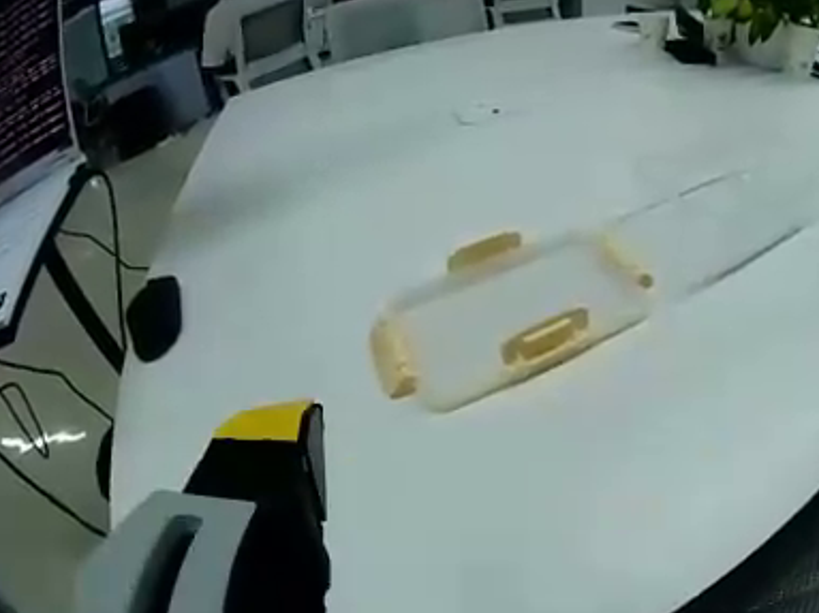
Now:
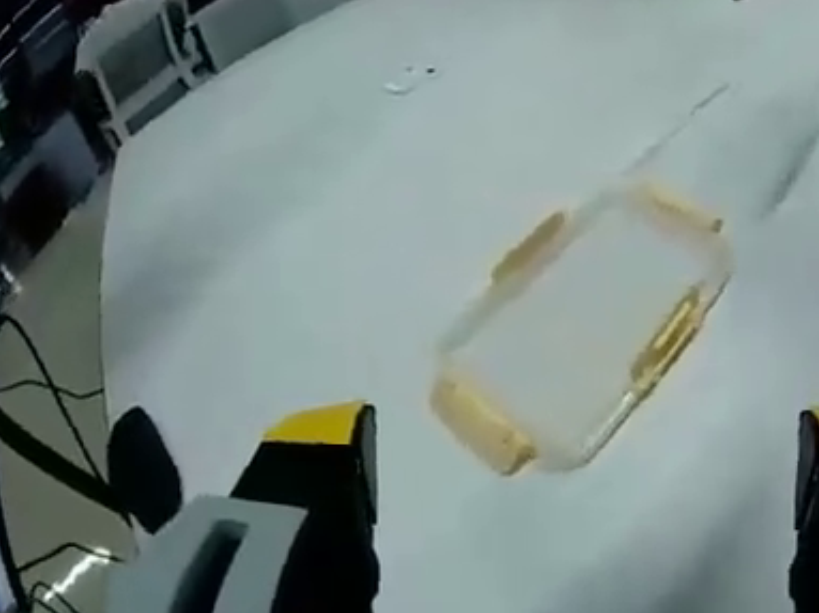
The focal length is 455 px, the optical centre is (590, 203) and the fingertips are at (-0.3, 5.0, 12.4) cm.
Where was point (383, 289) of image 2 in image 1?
[378, 256]
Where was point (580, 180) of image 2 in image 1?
[558, 217]
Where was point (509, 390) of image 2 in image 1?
[424, 345]
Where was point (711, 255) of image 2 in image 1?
[629, 301]
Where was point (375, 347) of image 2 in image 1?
[349, 291]
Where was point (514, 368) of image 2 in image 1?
[435, 332]
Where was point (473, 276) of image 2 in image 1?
[439, 262]
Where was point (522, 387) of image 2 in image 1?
[434, 346]
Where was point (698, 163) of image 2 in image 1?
[661, 235]
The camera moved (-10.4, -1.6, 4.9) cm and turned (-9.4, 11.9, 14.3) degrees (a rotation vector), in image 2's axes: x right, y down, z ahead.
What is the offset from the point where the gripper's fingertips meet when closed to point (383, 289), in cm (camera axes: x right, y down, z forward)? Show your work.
Match in image 1: (378, 256)
Lens distortion: noticeable, but triangulation still works here
Without the rotation = (378, 256) rotated by (9.4, -11.9, -14.3) degrees = (268, 252)
Shift in x = 268 - 383 = -115 px
Pixels from centre = 268 - 590 = -322 px
Depth = (focal length · move right - pixels from centre · move ahead) / shift = (455 · (-10.4) - (-322) · 4.9) / (-115) = (-4732 - (-1577.8)) / (-115) = -3154.2 / (-115) = 27.4 cm
Right of the camera ≈ -13.7 cm
Down from the camera ≈ 5.7 cm
From the fingertips = (right, down, depth) - fingertips = (-13.7, 5.7, 27.4) - (-0.3, 5.0, 12.4) = (-13.4, 0.7, 15.0) cm
Would the fingertips close on that exact spot? no
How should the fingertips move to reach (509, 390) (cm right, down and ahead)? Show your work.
Match in image 1: (424, 345)
Lens distortion: noticeable, but triangulation still works here
Without the rotation = (424, 345) rotated by (9.4, -11.9, -14.3) degrees = (353, 326)
Shift in x = 353 - 509 = -156 px
Pixels from centre = 353 - 590 = -237 px
Depth = (focal length · move right - pixels from centre · move ahead) / shift = (455 · (-10.4) - (-237) · 4.9) / (-156) = (-4732 - (-1161.3)) / (-156) = -3570.7 / (-156) = 22.9 cm
Right of the camera ≈ -4.4 cm
Down from the camera ≈ 10.2 cm
From the fingertips = (right, down, depth) - fingertips = (-4.4, 10.2, 22.9) - (-0.3, 5.0, 12.4) = (-4.1, 5.2, 10.5) cm
Would the fingertips close on that exact spot? no
